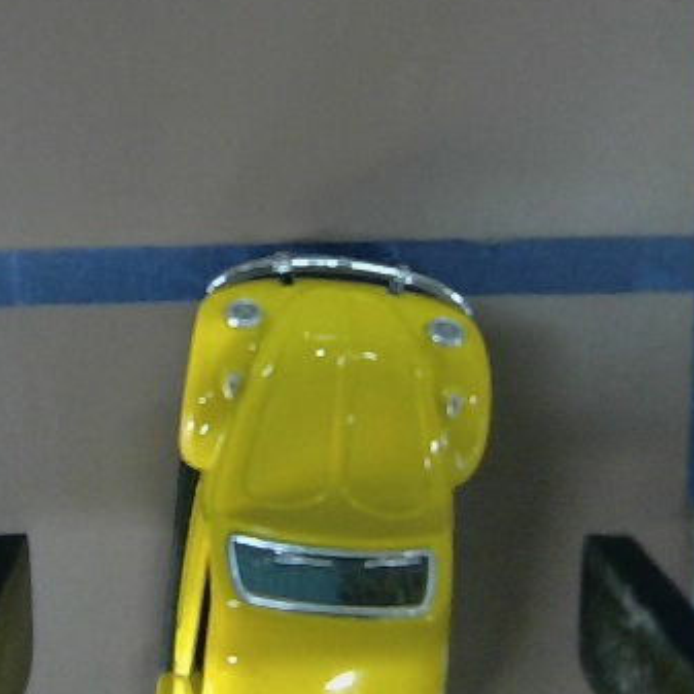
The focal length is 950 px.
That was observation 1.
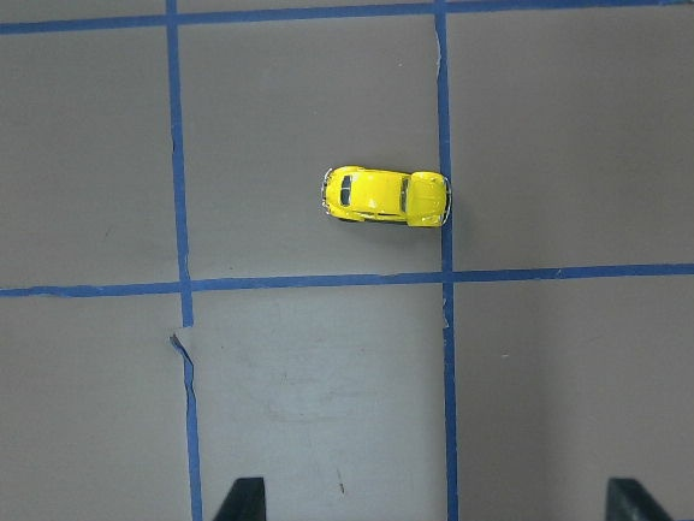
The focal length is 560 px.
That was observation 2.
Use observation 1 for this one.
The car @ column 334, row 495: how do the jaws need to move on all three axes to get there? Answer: 0.1 inches to the right, then 0.9 inches up, then 1.1 inches back
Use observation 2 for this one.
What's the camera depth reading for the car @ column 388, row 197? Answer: 18.3 inches
